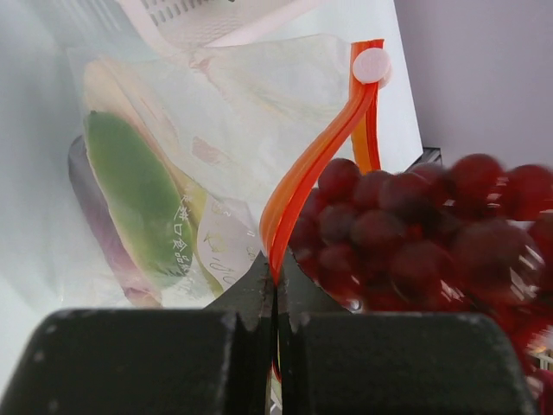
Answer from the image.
depth from camera for the zip-top bag at pixel [234, 113]
(in centimetres)
Roughly 41.5 centimeters.
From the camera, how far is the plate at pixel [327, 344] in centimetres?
I don't see any plate in this image.
Depth check: is the spot at [315, 401] in front of the spot at [289, 312] from the camera's point of view? (Y/N)
Y.
Checking: how far is the spot at [329, 44] from the spot at [302, 179] in centimetres?
Roughly 41.2 centimeters.
